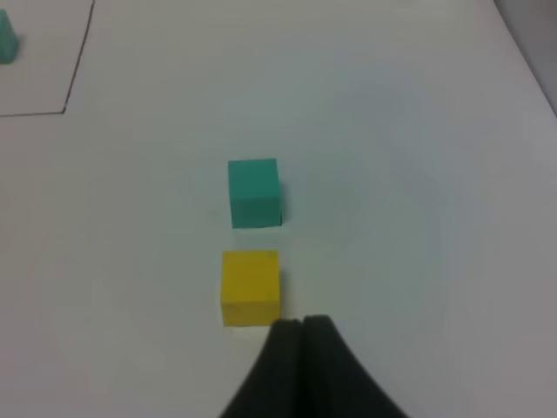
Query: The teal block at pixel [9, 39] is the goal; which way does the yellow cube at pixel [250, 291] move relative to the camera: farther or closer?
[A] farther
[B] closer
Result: A
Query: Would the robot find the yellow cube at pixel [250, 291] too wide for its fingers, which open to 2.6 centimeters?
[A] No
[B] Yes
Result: B
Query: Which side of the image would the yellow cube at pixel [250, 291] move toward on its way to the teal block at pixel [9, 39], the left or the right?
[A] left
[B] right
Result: A
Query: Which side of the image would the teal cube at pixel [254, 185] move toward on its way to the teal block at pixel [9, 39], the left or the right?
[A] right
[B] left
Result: B
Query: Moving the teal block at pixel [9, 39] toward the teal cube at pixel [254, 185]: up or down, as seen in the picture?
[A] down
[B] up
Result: A
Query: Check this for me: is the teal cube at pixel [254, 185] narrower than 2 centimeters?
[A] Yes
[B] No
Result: B
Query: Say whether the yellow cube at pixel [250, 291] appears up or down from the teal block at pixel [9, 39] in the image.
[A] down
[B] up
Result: A
